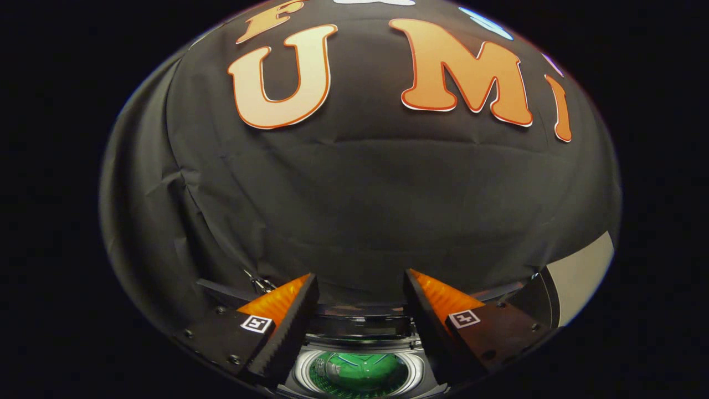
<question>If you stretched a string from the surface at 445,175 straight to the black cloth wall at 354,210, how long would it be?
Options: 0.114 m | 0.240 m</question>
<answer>0.240 m</answer>
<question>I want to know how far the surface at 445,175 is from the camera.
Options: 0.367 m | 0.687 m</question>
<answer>0.367 m</answer>
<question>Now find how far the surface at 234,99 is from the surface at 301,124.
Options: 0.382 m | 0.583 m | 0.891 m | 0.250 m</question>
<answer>0.250 m</answer>
